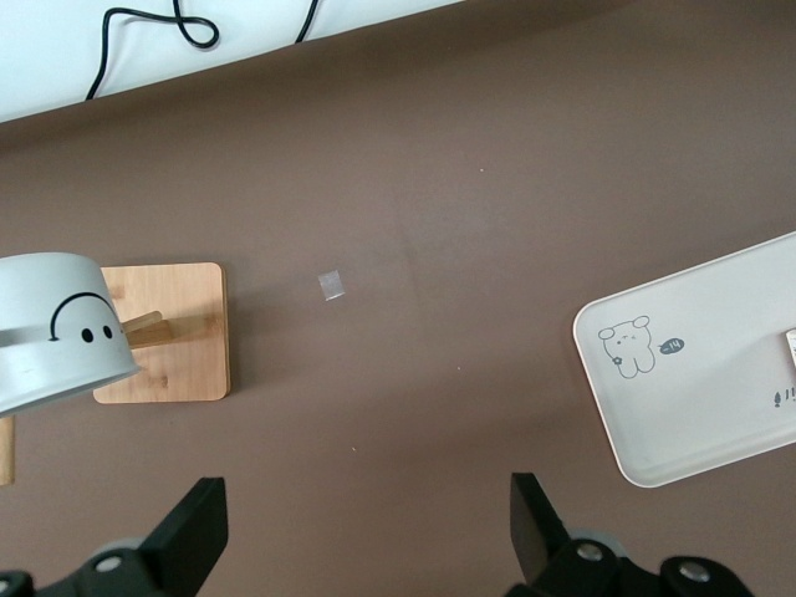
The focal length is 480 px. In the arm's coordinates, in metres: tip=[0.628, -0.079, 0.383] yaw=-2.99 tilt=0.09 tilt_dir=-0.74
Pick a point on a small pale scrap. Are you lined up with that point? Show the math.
Small pale scrap: pixel (332, 285)
Going straight down, the gripper lands at: (413, 351)
Gap right in the image: about -0.092 m
Gap up in the image: about 0.078 m
Image right, in the arm's axes = (cos(yaw), sin(yaw)) = (cos(-2.99), sin(-2.99)) = (-0.989, -0.151)
Image up, in the arm's axes = (-sin(yaw), cos(yaw)) = (0.151, -0.989)
Move = gap right * image right + gap up * image up = -0.092 * (-0.989, -0.151) + 0.078 * (0.151, -0.989) = (0.103, -0.063) m
New position = tip + move = (0.628, -0.079) + (0.103, -0.063) = (0.731, -0.142) m
Distance to move = sqrt(0.103^2 + (-0.063)^2) = 0.121 m
Lined up (within 0.02 m)? 0.121 >= 0.02, so no
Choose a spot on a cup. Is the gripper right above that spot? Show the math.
Cup: pixel (55, 328)
Going straight down, the gripper lands at: (413, 351)
Gap right in the image: about -0.203 m
Gap up in the image: about 0.048 m
Image right, in the arm's axes = (cos(yaw), sin(yaw)) = (cos(-2.99), sin(-2.99)) = (-0.989, -0.151)
Image up, in the arm's axes = (-sin(yaw), cos(yaw)) = (0.151, -0.989)
Move = gap right * image right + gap up * image up = -0.203 * (-0.989, -0.151) + 0.048 * (0.151, -0.989) = (0.208, -0.017) m
New position = tip + move = (0.628, -0.079) + (0.208, -0.017) = (0.836, -0.096) m
Distance to move = sqrt(0.208^2 + (-0.017)^2) = 0.209 m
Lined up (within 0.02 m)? 0.209 >= 0.02, so no
